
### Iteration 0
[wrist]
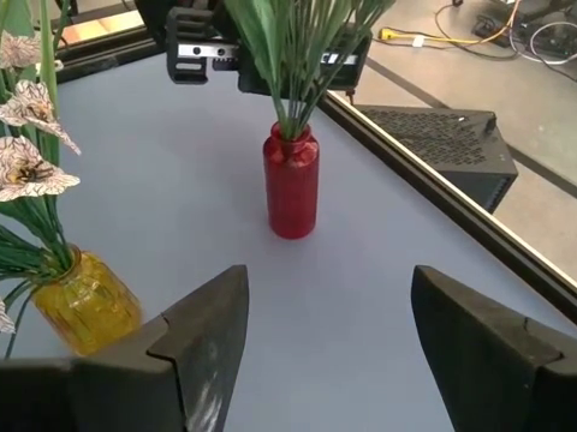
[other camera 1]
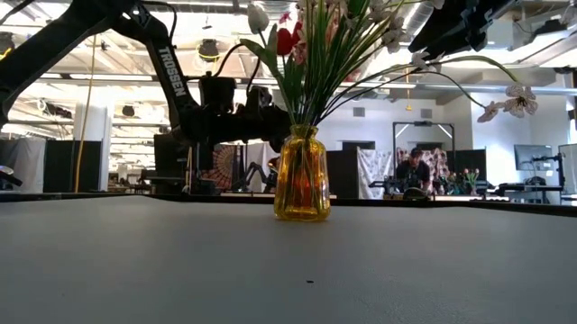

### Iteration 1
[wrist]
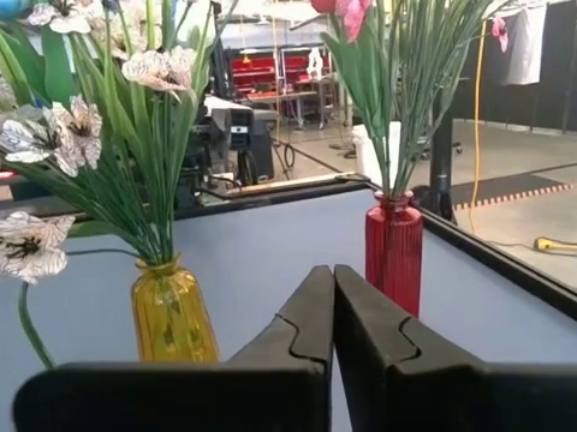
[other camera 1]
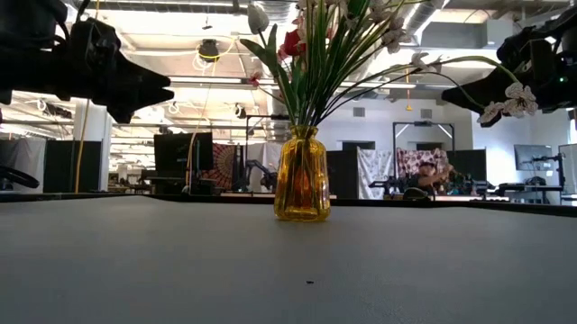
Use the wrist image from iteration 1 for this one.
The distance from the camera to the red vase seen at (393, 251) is 0.34 metres.
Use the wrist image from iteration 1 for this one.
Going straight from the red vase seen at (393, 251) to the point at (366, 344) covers 0.29 metres.
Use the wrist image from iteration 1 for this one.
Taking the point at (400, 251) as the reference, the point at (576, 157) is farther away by 3.88 metres.
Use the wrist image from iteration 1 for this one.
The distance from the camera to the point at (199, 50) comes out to 0.26 metres.
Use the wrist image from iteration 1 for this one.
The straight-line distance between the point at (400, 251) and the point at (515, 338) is 0.13 metres.
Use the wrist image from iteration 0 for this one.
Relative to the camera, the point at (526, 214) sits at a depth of 1.60 metres.
